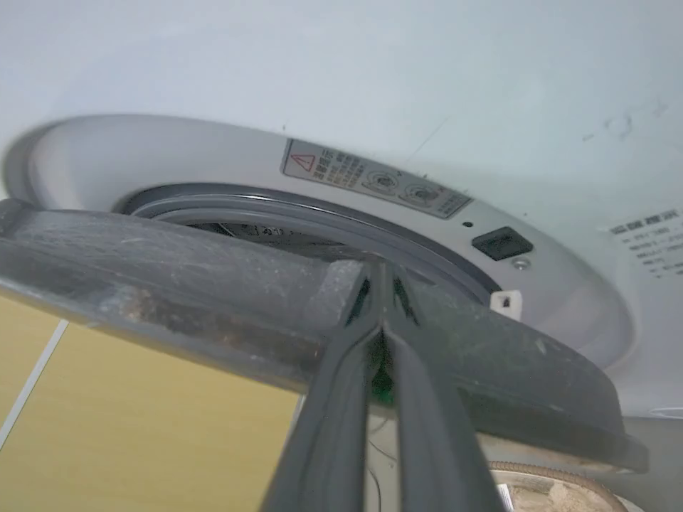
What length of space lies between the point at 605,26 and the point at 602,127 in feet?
0.088

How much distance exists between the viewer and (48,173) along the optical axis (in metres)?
0.205

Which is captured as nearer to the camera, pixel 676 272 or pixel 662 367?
pixel 676 272

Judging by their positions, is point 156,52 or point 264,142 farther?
point 264,142

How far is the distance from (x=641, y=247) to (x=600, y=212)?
0.030m

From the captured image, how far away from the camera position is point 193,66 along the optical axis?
0.320ft

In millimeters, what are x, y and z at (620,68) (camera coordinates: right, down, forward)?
(60, -41, 68)

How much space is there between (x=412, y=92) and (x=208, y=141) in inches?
3.85

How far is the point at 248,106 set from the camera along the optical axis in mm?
105

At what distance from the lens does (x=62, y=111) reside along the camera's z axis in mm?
131

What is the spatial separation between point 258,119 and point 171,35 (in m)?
0.029

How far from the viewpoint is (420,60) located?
7.9 cm

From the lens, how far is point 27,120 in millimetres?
145

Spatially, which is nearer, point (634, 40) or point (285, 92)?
point (634, 40)

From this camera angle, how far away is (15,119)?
0.148m

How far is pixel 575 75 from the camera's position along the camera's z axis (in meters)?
0.072

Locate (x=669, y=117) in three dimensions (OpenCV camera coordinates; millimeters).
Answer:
(78, -33, 74)

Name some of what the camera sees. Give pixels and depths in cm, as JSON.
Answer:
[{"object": "washer", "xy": [561, 107], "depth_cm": 7.9}]
